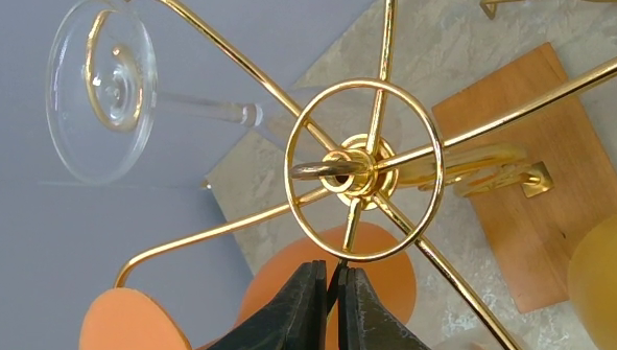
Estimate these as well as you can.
In the actual world, the spot at x=216, y=152 is how far from the spot at x=566, y=242, in cm? A rough figure will do. Number only. -> 44
How far is the spot at x=10, y=345 from where the picture was taken, in cm? A rough figure will do. Number only. -> 40
Okay, the spot at x=503, y=3 versus the spot at x=48, y=231: which one's closer to the camera? -> spot at x=503, y=3
Measure how far the spot at x=186, y=219 and the spot at x=503, y=3 are from each other. I need it in cm. A rough figure will do. Number only. -> 47
How far do you reckon the spot at x=265, y=248 is from the spot at x=10, y=345, in cm? A rough figure will do. Number only. -> 28
Compared with the spot at x=566, y=242, is the spot at x=216, y=152 farther from the camera? Answer yes or no. -> Yes
Range to the spot at x=265, y=248, in cm? A rough figure will do. Number only. -> 59
From the viewpoint of this shot, is the spot at x=186, y=219 under 40 cm away? Answer yes or no. -> No
